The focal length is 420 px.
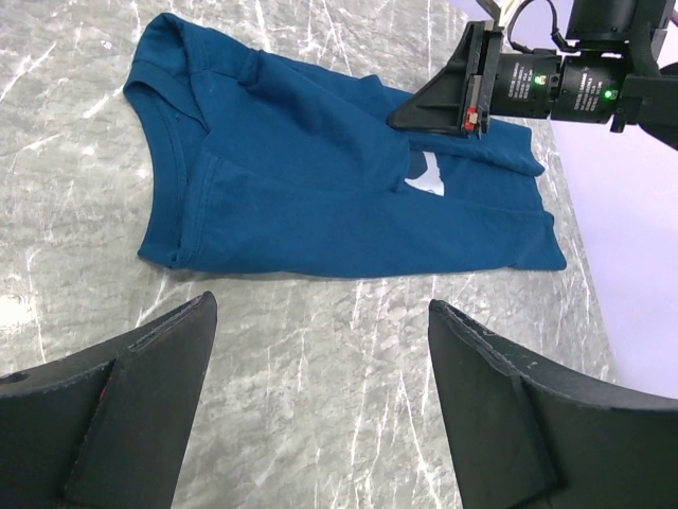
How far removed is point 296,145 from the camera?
0.379 metres

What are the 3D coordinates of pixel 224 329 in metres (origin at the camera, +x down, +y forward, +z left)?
(0.055, 0.315, 0.086)

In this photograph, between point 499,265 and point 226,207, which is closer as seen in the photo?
point 226,207

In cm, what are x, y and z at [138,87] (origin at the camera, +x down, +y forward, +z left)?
(-13.0, 31.6, 15.3)

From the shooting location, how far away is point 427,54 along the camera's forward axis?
0.593 m

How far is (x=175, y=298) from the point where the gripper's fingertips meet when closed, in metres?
0.187

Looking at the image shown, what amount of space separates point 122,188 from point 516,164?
566 mm

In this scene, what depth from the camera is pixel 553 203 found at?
72.9 cm

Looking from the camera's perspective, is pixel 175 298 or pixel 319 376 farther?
pixel 319 376

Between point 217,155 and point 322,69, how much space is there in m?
0.178

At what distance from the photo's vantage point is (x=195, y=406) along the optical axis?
130 millimetres

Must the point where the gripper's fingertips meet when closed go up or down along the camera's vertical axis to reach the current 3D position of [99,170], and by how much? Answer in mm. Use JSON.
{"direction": "up", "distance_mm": 79}

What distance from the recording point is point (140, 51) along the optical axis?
319mm

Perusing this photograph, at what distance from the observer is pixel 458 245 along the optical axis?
1.672 ft

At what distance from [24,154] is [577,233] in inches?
32.03

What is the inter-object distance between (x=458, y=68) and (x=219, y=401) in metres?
0.360

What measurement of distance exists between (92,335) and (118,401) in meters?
0.211

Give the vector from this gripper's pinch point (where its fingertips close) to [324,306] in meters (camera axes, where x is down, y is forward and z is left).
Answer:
(0.027, 0.227, 0.006)

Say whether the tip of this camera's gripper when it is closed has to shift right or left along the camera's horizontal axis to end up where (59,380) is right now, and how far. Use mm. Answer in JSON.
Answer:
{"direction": "left", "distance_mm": 44}

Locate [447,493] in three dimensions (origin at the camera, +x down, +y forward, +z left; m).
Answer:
(0.236, 0.411, -0.110)

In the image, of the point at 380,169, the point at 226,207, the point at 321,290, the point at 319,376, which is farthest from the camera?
the point at 380,169

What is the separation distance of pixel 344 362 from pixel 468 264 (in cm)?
22.6

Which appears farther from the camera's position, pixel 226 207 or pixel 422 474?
pixel 422 474

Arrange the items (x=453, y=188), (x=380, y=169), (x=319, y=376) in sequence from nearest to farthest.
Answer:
(x=319, y=376)
(x=380, y=169)
(x=453, y=188)

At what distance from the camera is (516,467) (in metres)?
0.075

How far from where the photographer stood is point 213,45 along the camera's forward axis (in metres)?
0.347

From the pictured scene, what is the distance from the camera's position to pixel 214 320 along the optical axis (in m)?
0.150
